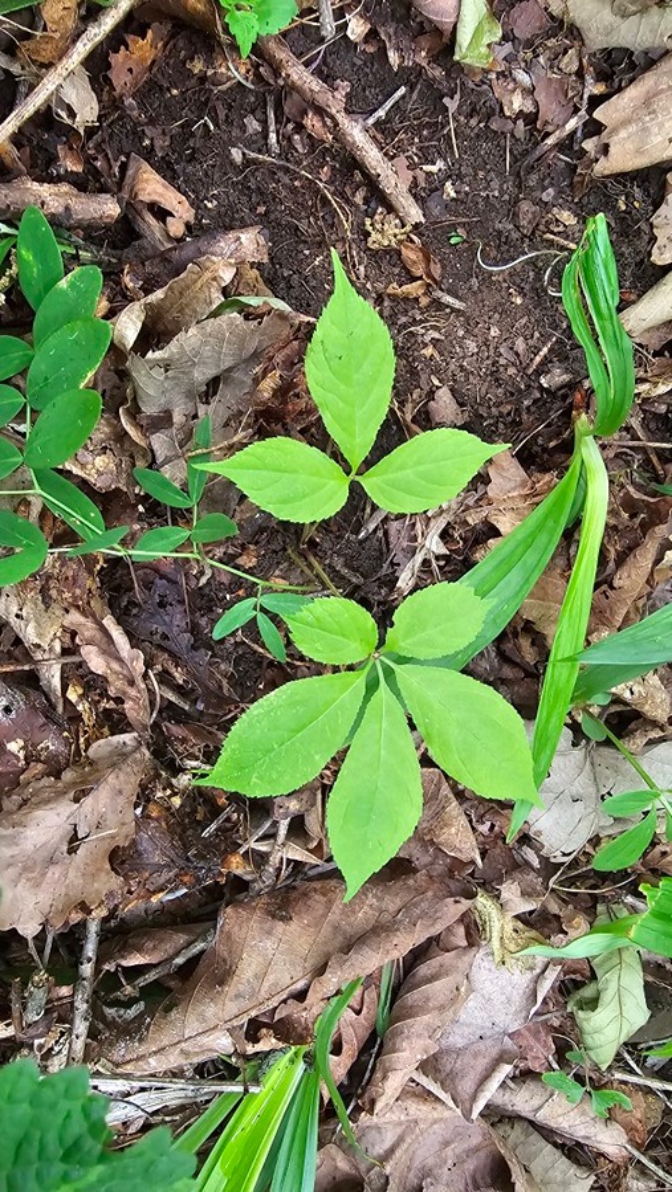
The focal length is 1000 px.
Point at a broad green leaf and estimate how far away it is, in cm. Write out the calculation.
Pixel: (351, 370)
Edge pixels: (336, 253), (354, 470)
Size in the image = √((354 − 336)² + (470 − 253)²) = 218 px
Real size ≈ 5.3 cm
Depth = focal length × real size ÷ size in the image = 1000 × 5.3 ÷ 218 = 24.3 cm
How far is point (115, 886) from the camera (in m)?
0.32
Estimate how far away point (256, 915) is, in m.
0.34
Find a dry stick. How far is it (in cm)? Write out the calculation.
Pixel: (343, 127)
Edge pixels: (265, 37), (423, 221)
Size in the image = √((423 − 265)² + (221 − 37)²) = 243 px
Real size ≈ 8.0 cm
Depth = focal length × real size ÷ size in the image = 1000 × 8.0 ÷ 243 = 32.9 cm
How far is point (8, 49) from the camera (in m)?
0.30
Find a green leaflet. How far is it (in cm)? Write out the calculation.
Pixel: (374, 796)
Edge pixels: (347, 899), (390, 690)
Size in the image = √((390 − 347)² + (899 − 690)²) = 213 px
Real size ≈ 5.1 cm
Depth = focal length × real size ÷ size in the image = 1000 × 5.1 ÷ 213 = 23.9 cm
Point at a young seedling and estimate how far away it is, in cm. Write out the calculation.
Pixel: (378, 723)
Edge pixels: (203, 784), (476, 681)
Size in the image = √((476 − 203)² + (784 − 681)²) = 292 px
Real size ≈ 7.1 cm
Depth = focal length × real size ÷ size in the image = 1000 × 7.1 ÷ 292 = 24.3 cm
